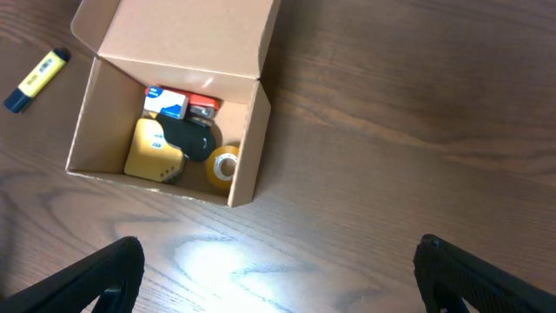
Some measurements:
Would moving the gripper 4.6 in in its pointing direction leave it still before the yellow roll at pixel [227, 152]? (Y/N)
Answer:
Y
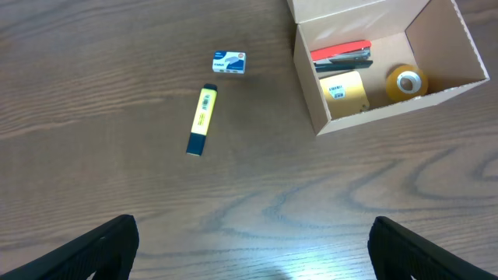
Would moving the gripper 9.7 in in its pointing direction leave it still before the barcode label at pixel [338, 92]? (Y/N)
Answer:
Y
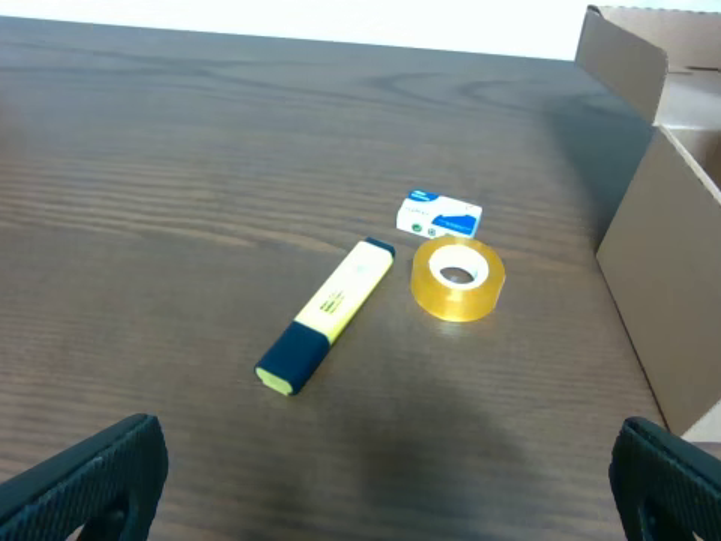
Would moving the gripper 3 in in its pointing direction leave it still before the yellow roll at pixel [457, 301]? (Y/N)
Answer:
Y
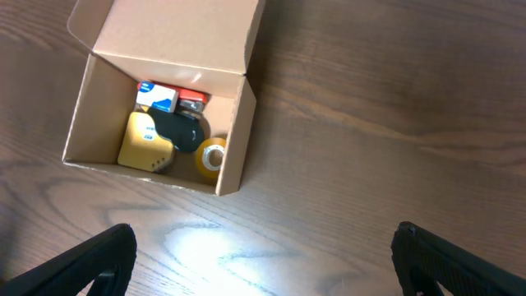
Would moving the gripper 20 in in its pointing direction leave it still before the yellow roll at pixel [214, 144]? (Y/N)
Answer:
N
